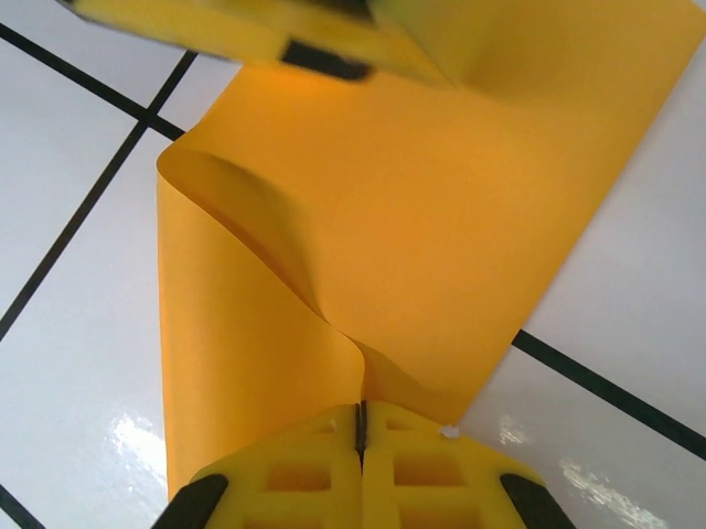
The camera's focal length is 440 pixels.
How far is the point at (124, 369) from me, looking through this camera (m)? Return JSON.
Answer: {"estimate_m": 0.109}
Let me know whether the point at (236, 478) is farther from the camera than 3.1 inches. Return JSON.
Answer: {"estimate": false}
